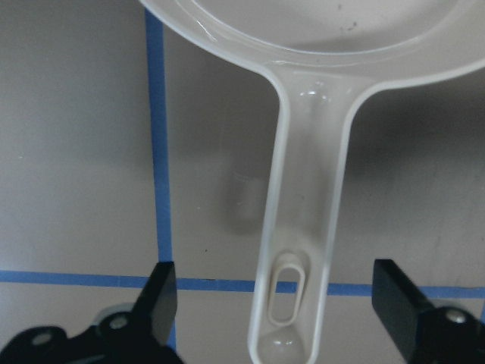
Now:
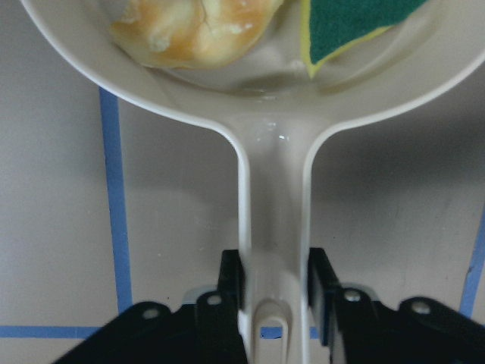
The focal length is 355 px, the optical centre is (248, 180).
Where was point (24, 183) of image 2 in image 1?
[73, 135]
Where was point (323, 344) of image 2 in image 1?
on the gripper
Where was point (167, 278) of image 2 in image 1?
[205, 231]
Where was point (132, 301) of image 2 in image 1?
[172, 253]
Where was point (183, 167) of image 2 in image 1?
[223, 122]
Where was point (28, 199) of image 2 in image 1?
[76, 152]
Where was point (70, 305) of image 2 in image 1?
[114, 255]
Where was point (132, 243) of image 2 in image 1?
[174, 196]
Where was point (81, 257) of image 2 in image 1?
[125, 209]
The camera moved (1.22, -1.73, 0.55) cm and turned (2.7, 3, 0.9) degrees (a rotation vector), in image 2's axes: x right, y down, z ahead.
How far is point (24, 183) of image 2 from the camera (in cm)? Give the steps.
Same point in image 1: (73, 135)
Lens distortion: small
Corrected for the turn = (73, 135) rotated by (-2.7, -3, -0.9) degrees = (50, 154)
Disparity in y = 154 − 183 = -29 px
Pixels from centre = 154 − 180 = -26 px
Depth = (focal length × move down − pixels from centre × move ahead) ÷ disparity = (355 × (-1.73) − (-26) × 0.55) ÷ (-29) = (-614.15 − (-14.3)) ÷ (-29) = -599.85 ÷ (-29) = 20.7 cm
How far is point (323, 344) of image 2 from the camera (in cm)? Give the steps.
Same point in image 1: it moves with the camera, so can't triangulate
Estimated depth ≈ 12.5 cm
